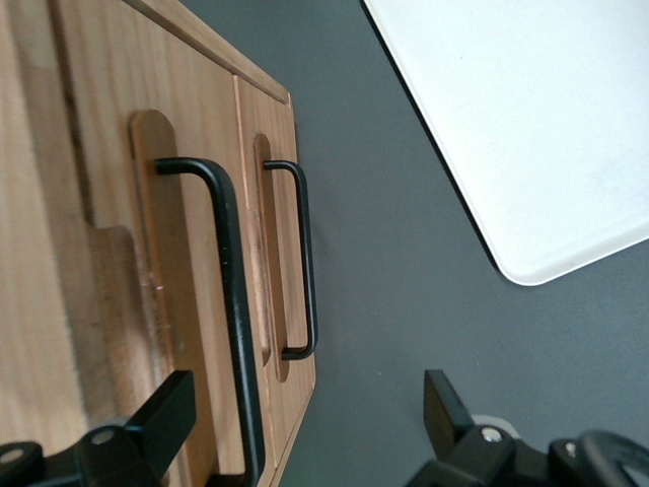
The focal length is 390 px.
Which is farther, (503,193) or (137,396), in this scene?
(503,193)

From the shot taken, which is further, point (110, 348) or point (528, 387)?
point (528, 387)

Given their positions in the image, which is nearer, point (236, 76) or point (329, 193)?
point (236, 76)

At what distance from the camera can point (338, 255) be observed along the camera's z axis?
0.455 metres

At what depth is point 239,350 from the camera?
0.597 feet

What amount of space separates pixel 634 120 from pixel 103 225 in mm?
462

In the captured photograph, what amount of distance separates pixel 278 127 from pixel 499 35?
0.780 feet

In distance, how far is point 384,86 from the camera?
1.346 ft

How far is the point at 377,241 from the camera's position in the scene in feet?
1.457

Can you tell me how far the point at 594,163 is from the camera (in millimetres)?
390

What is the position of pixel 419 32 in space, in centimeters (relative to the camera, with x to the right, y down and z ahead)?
(9.2, -21.5, 39.4)

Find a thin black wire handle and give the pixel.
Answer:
(233, 304)

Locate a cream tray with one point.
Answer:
[528, 131]

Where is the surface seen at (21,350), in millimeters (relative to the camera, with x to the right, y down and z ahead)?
(-102, 35, 128)

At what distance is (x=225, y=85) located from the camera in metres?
0.252

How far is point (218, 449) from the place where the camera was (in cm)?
20.8

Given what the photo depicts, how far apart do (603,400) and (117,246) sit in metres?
0.513

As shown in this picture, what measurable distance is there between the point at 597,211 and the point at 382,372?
29.3 centimetres

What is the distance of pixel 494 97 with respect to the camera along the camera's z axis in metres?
0.394
